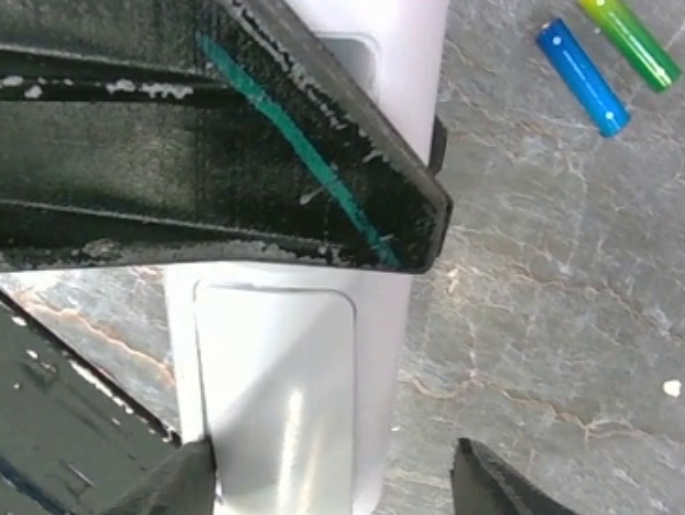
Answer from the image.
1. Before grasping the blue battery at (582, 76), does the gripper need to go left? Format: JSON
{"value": false}
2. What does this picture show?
It shows a close-up of a black gripper over a white plastic object on a grey veined surface, with two small battery-like cylinders nearby.
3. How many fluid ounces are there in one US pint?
There are 16 US fluid ounces in one US pint.
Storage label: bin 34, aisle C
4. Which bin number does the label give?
The label gives bin 34.
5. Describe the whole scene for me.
A worn black gripper with a teal line on it reaches over a white plastic object with a rounded rectangular panel. The object rests on a grey, marble-patterned surface with light and rusty veins. Two small cylinders that look like batteries, one blue and one yellow and green, lie toward the upper right.
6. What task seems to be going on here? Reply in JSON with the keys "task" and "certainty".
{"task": "handling a white plastic device, possibly to do with its batteries", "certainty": "low"}
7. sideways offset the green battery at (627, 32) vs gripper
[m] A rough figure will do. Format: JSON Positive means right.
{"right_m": 0.10}
